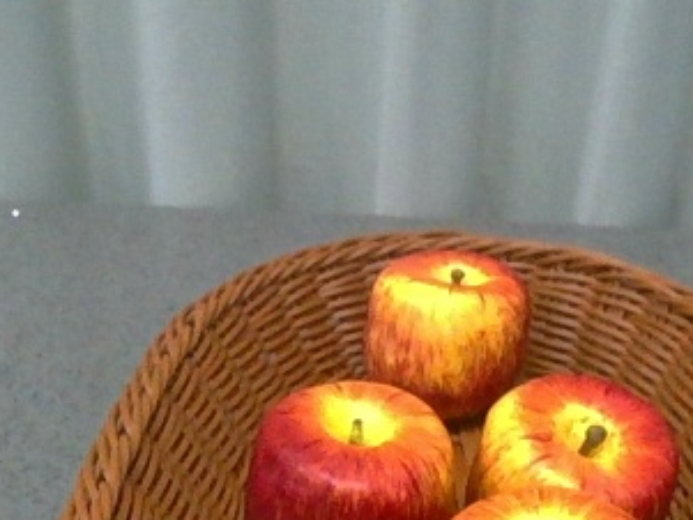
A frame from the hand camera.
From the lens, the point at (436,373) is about 0.358 metres away.
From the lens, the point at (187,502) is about 0.302 metres away.
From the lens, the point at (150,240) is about 0.614 metres away.
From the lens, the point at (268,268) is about 0.408 metres away.
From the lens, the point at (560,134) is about 0.652 metres away.
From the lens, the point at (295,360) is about 0.404 metres away.
